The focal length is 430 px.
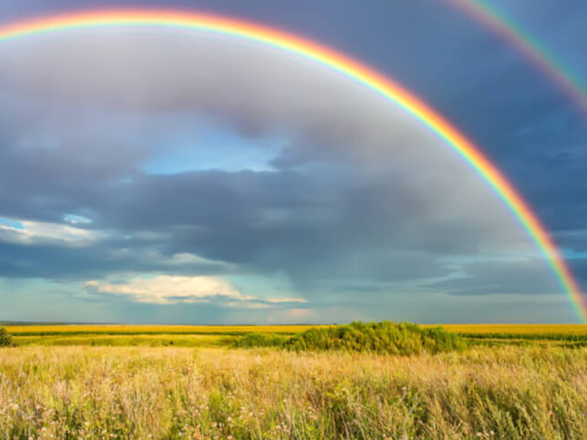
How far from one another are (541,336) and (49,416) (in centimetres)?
5497

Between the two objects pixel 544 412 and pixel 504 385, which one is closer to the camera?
pixel 544 412

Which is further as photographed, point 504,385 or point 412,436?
point 504,385

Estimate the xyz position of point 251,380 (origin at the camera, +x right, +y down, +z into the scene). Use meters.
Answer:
(-0.89, 3.33, 8.89)

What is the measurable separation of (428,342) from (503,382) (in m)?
13.4

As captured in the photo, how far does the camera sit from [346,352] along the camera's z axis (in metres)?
17.0

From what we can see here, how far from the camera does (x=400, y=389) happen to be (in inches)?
312

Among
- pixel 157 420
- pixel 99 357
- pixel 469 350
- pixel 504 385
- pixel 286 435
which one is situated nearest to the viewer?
pixel 286 435

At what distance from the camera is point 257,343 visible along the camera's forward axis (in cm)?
3380

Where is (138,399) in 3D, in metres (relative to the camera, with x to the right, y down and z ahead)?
(-2.40, 2.79, 6.52)

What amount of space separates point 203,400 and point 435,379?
14.0 ft

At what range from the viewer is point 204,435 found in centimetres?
514

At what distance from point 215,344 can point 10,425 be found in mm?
39551

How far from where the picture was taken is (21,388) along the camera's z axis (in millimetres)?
8323

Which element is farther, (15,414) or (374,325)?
(374,325)

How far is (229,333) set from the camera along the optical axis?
68.0 metres

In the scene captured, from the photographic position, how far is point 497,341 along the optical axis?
36087 millimetres

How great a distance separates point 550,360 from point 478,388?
19.1 feet

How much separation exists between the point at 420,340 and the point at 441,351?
109cm

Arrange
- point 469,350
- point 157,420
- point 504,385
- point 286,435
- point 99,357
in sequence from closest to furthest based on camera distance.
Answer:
1. point 286,435
2. point 157,420
3. point 504,385
4. point 99,357
5. point 469,350

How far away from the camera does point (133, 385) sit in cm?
784

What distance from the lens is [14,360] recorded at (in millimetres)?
13776

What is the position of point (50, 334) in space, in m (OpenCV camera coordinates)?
(-38.47, 18.30, 65.18)
